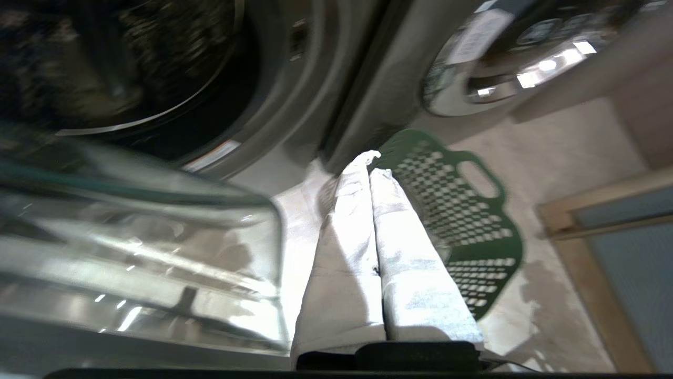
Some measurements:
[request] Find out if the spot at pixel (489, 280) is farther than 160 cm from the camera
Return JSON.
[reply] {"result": false}
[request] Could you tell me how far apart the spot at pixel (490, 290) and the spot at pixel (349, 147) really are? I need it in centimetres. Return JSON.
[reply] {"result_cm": 42.8}
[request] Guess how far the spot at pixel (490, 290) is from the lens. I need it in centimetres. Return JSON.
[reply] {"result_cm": 72.1}
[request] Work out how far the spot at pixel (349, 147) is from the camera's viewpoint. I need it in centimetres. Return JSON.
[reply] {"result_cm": 71.0}
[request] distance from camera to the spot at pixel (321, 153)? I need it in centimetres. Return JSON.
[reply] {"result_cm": 70.4}
